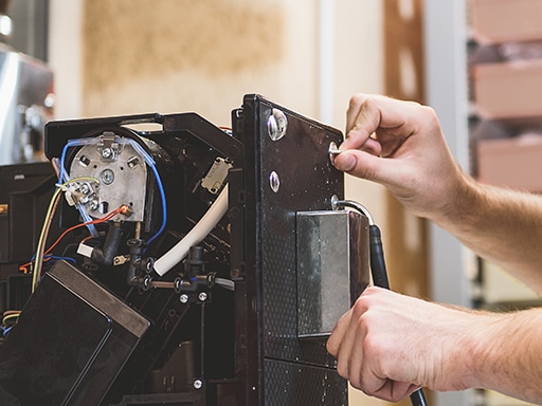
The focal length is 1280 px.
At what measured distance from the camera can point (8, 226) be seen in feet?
4.78

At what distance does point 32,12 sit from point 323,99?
68 centimetres

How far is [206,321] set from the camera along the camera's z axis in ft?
4.30

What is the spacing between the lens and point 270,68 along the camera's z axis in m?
2.90

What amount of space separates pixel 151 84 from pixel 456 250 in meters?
0.85

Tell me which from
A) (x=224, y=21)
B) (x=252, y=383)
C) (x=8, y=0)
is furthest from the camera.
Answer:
(x=224, y=21)

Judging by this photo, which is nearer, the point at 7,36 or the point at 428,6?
the point at 7,36

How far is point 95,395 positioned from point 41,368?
2.6 inches

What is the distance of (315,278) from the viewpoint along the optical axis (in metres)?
1.37

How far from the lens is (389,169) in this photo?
64.6 inches

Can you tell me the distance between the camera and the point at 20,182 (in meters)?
1.49

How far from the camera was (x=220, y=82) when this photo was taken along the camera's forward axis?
2.93 meters

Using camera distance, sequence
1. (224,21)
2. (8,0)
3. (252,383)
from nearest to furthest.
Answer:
(252,383) → (8,0) → (224,21)

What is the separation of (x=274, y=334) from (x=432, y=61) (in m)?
2.09

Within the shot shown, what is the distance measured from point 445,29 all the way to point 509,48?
17cm

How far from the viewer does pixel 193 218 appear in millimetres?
1356

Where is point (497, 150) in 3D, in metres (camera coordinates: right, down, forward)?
(0.56, -0.13, 3.16)

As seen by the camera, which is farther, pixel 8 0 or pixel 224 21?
pixel 224 21

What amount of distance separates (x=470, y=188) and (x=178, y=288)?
24.0 inches

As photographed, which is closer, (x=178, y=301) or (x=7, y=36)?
(x=178, y=301)

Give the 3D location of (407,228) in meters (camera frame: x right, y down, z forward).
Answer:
(0.35, 0.07, 3.29)

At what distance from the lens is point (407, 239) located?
3274 millimetres

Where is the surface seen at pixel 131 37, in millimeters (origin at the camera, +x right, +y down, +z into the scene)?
(-326, -389, 3026)
